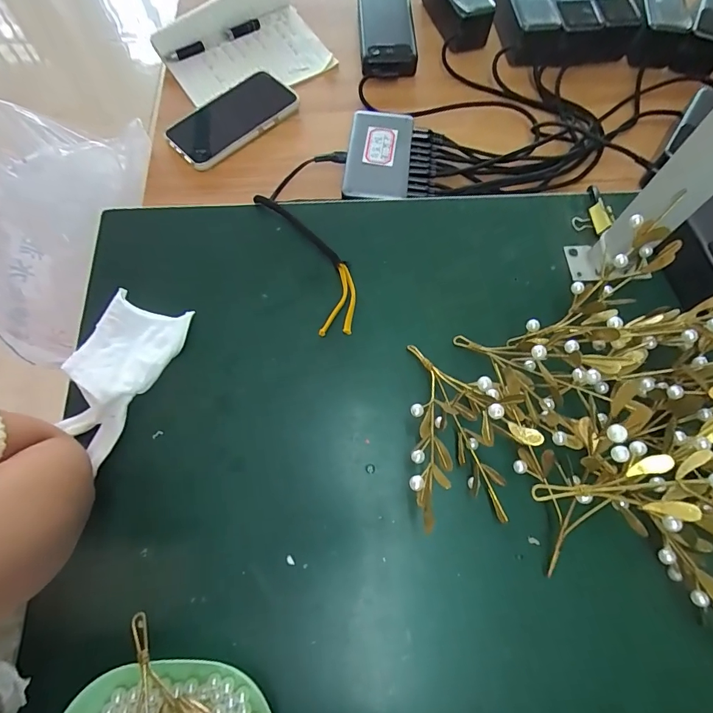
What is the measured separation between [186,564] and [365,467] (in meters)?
0.159

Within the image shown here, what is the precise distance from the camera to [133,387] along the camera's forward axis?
356 mm

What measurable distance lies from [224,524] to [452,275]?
0.306 metres

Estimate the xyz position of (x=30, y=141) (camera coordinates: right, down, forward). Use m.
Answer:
(-0.429, -0.282, 0.557)

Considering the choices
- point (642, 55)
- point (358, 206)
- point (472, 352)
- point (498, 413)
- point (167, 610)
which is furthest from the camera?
point (642, 55)

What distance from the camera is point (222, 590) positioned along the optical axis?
317mm

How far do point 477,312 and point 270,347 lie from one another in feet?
0.648

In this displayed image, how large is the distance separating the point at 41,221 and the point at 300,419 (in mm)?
505

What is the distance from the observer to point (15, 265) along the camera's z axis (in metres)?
0.597

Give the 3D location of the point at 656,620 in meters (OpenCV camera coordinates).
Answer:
(0.231, 0.204, 0.316)

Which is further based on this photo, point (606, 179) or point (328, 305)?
point (606, 179)

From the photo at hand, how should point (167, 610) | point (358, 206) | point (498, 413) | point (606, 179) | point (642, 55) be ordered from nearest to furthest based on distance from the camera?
point (498, 413), point (167, 610), point (358, 206), point (606, 179), point (642, 55)

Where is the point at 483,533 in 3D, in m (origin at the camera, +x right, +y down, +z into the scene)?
(0.103, 0.143, 0.333)

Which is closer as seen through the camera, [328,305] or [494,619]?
[494,619]

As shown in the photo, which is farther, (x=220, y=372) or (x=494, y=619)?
(x=220, y=372)

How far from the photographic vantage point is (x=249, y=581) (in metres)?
0.321

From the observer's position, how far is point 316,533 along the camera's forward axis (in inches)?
13.10

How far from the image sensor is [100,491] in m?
0.342

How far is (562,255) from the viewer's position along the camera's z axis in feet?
1.401

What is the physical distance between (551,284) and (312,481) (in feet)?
0.967

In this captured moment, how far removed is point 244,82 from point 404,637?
2.076ft

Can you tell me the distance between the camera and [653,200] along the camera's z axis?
336 mm

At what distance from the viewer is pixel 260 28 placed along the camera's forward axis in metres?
0.575
